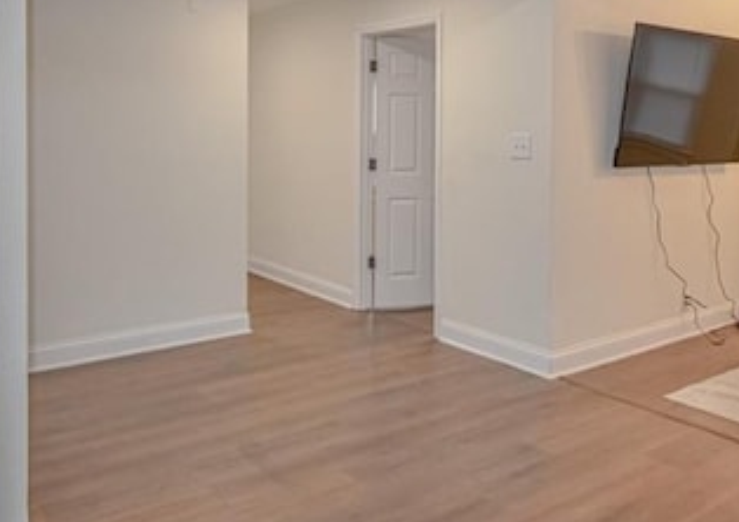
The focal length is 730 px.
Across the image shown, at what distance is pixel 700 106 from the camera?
4.30 m

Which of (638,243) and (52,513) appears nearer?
(52,513)

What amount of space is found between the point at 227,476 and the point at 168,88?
2.54 meters

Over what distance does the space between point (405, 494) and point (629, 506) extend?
2.72 ft

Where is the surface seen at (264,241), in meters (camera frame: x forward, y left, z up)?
(6.93, 0.97, 0.22)

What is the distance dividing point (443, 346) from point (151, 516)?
242 cm

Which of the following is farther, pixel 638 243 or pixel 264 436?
pixel 638 243

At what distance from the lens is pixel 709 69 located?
4.28 m

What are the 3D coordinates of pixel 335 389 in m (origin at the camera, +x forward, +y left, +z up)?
(4.08, 0.18, -0.66)

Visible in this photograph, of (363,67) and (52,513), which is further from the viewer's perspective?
(363,67)

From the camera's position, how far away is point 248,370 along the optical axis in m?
4.38

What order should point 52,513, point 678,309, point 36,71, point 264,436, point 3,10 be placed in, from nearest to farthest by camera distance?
point 3,10, point 52,513, point 264,436, point 36,71, point 678,309

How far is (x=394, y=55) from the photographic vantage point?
5.50 metres

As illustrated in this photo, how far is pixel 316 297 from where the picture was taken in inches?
243

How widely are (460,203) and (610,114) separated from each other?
109cm

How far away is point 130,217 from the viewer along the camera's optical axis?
4579 millimetres

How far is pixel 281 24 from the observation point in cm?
634

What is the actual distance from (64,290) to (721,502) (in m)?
3.53

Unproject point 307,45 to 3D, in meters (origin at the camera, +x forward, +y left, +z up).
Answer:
(6.02, 0.53, 1.84)

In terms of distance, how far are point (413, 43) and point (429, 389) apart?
9.18 ft

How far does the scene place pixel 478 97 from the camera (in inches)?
176

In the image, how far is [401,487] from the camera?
9.83 ft

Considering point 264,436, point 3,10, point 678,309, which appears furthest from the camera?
point 678,309
